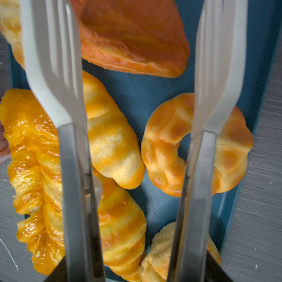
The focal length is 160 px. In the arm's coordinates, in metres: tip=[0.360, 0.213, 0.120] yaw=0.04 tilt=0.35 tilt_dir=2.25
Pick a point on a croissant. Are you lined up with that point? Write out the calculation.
Croissant: at (108, 136)
Where the gripper would land: (151, 180)
Offset right in the image ~ -0.040 m
Offset up in the image ~ 0.045 m
Image right, in the arm's axes = (cos(yaw), sin(yaw)) = (cos(0.04), sin(0.04)) = (0.999, 0.040)
Image up, in the arm's axes = (-sin(yaw), cos(yaw)) = (-0.040, 0.999)
Move = offset right * image right + offset up * image up = -0.040 * (0.999, 0.040) + 0.045 * (-0.040, 0.999) = (-0.042, 0.043) m
Target = tip + move = (0.360, 0.213) + (-0.042, 0.043) = (0.318, 0.256) m
Length of the move = sqrt((-0.042)**2 + 0.043**2) = 0.060 m
Lined up (within 0.02 m)? 0.060 >= 0.02, so no
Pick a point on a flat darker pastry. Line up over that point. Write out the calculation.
Flat darker pastry: at (132, 36)
Where the gripper would land: (151, 180)
Offset right in the image ~ -0.014 m
Offset up in the image ~ 0.122 m
Image right, in the arm's axes = (cos(yaw), sin(yaw)) = (cos(0.04), sin(0.04)) = (0.999, 0.040)
Image up, in the arm's axes = (-sin(yaw), cos(yaw)) = (-0.040, 0.999)
Move = offset right * image right + offset up * image up = -0.014 * (0.999, 0.040) + 0.122 * (-0.040, 0.999) = (-0.019, 0.121) m
Target = tip + move = (0.360, 0.213) + (-0.019, 0.121) = (0.341, 0.334) m
Length of the move = sqrt((-0.019)**2 + 0.121**2) = 0.122 m
Lined up already (within 0.02 m)? 0.122 >= 0.02, so no
